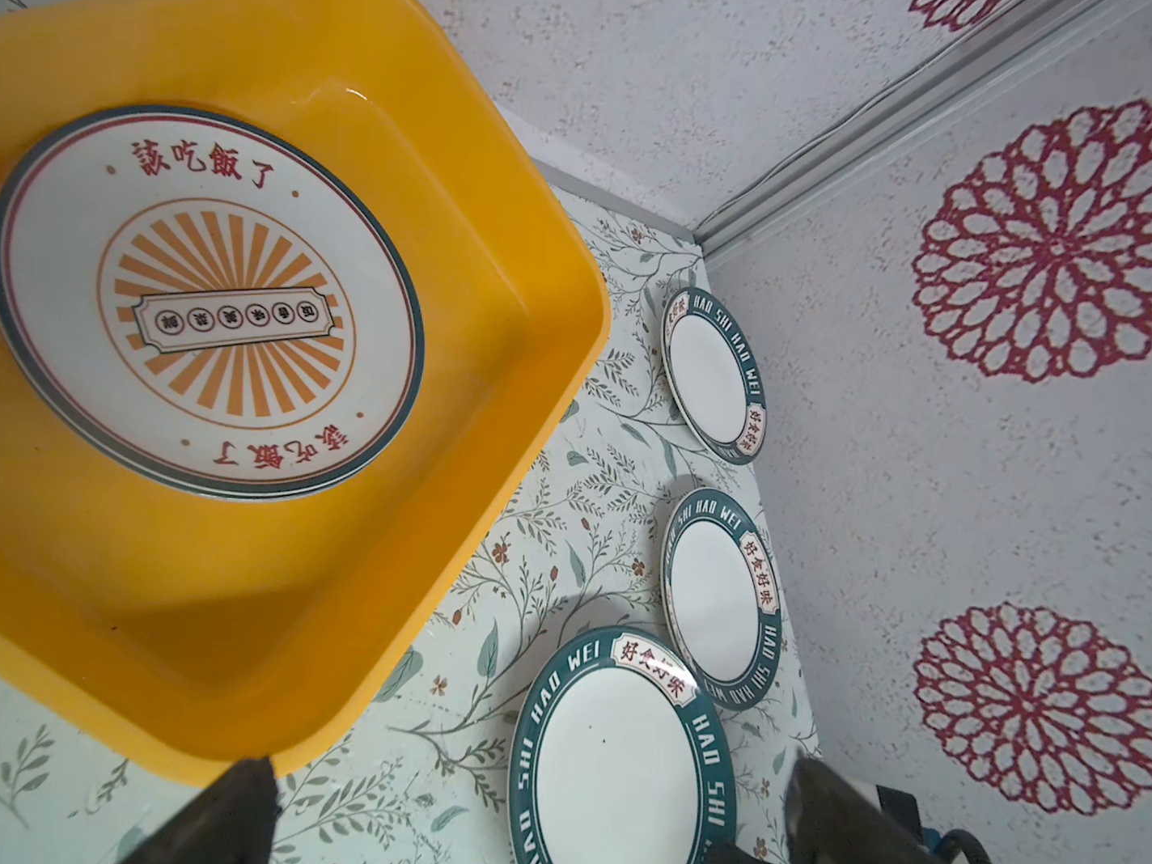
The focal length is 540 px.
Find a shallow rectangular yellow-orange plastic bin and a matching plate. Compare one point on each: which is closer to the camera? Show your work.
Shallow rectangular yellow-orange plastic bin: pixel (205, 626), depth ≈ 24.3 cm
Matching plate: pixel (712, 366), depth ≈ 58.4 cm
Comparison: 24.3 < 58.4
Closer to the camera: shallow rectangular yellow-orange plastic bin
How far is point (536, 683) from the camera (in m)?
0.33
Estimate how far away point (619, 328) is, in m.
0.50
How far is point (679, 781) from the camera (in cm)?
41.5
